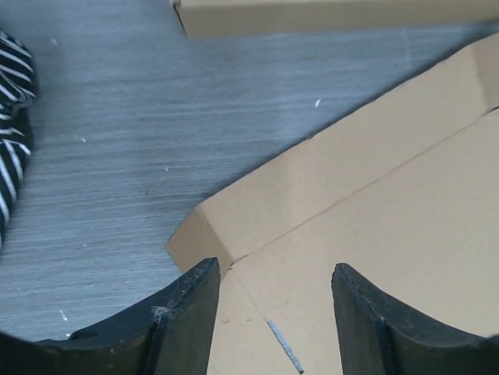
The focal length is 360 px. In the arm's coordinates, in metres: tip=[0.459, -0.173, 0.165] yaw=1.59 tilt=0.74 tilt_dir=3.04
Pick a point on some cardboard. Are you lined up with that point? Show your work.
Cardboard: pixel (206, 18)
Where the gripper would land if lowered vertically: (253, 215)
Offset right in the image ~ -0.033 m
Offset up in the image ~ 0.135 m
Image right, in the arm's axes = (cos(yaw), sin(yaw)) = (cos(1.59), sin(1.59)) = (-0.019, 1.000)
Image up, in the arm's axes = (-sin(yaw), cos(yaw)) = (-1.000, -0.019)
Move = offset right * image right + offset up * image up = -0.033 * (-0.019, 1.000) + 0.135 * (-1.000, -0.019) = (-0.134, -0.036) m
Goal = tip + move = (0.459, -0.173) + (-0.134, -0.036) = (0.325, -0.209) m
Distance to move = sqrt((-0.134)**2 + (-0.036)**2) = 0.139 m
Lined up (within 0.02 m)? 0.139 >= 0.02, so no
